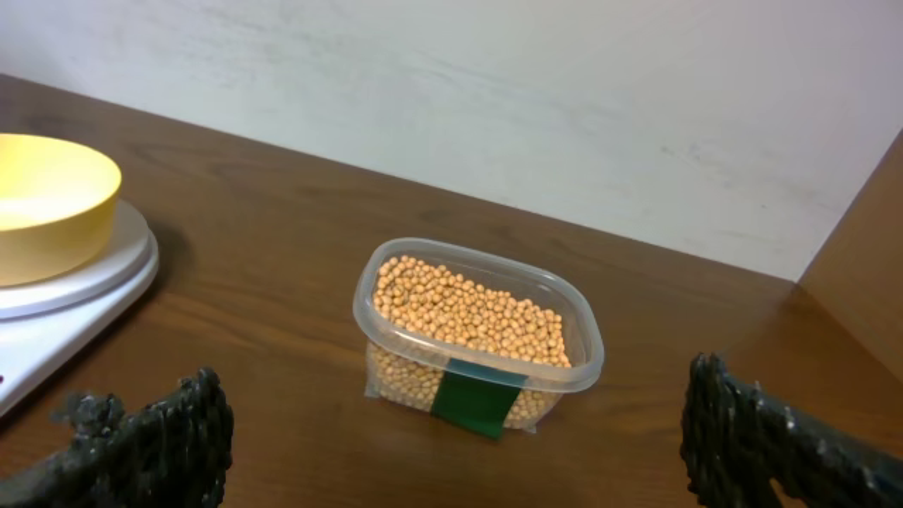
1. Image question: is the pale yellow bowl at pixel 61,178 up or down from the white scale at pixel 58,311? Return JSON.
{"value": "up"}
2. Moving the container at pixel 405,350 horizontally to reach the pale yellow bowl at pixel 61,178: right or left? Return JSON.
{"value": "left"}
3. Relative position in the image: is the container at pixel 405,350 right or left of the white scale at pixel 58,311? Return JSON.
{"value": "right"}
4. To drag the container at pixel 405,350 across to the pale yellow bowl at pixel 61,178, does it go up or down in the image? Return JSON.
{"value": "up"}
